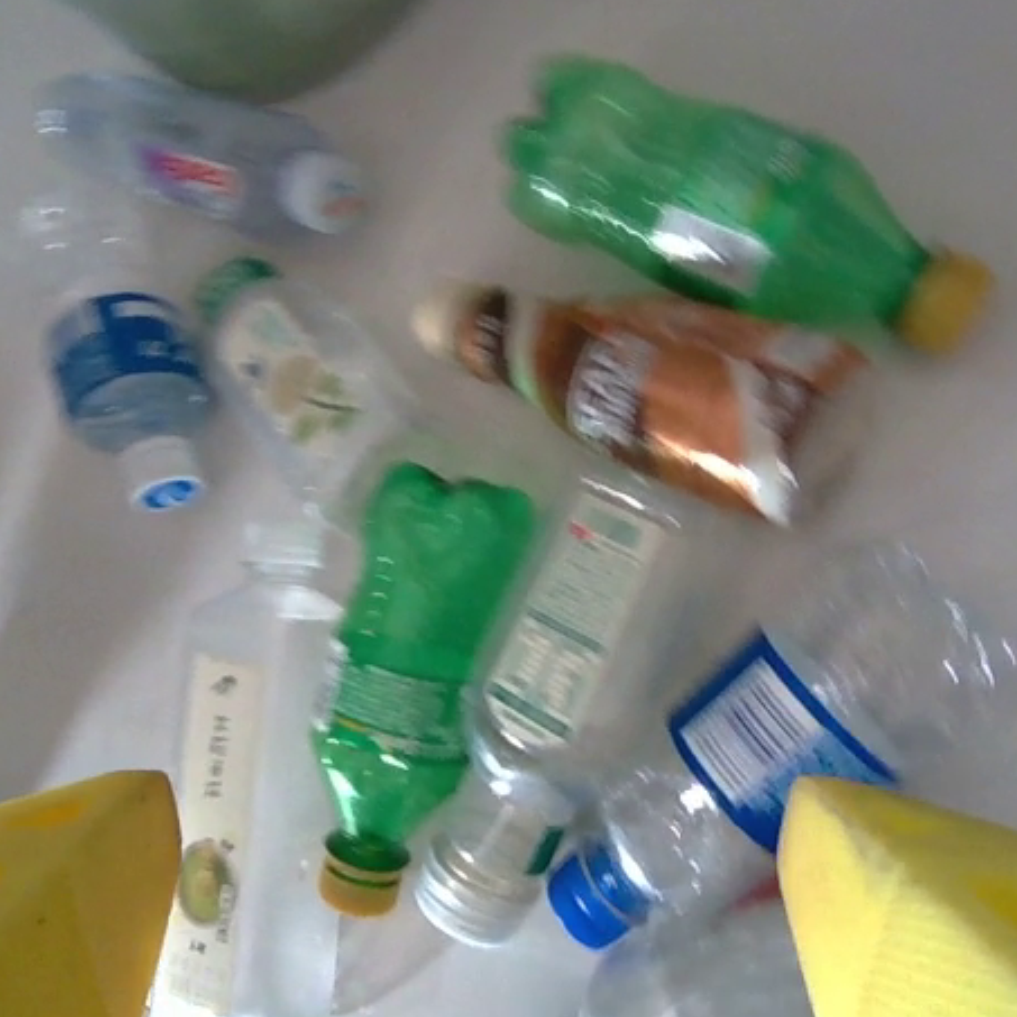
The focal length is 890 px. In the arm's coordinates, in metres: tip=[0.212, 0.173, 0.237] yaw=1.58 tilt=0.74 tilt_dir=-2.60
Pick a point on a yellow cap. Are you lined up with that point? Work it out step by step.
Yellow cap: pixel (950, 295)
Going straight down, the gripper lands at: (738, 708)
Offset right in the picture ≈ 0.063 m
Offset up in the picture ≈ 0.120 m
Picture right, in the arm's axes = (cos(yaw), sin(yaw)) = (cos(1.58), sin(1.58)) = (-0.009, 1.000)
Picture up, in the arm's axes = (-sin(yaw), cos(yaw)) = (-1.000, -0.009)
Move = offset right * picture right + offset up * picture up = 0.063 * (-0.009, 1.000) + 0.120 * (-1.000, -0.009) = (-0.121, 0.062) m
Target = tip + move = (0.212, 0.173) + (-0.121, 0.062) = (0.091, 0.235) m
Length of the move = sqrt((-0.121)^2 + 0.062^2) = 0.136 m
Lined up (within 0.02 m)? 0.136 >= 0.02, so no
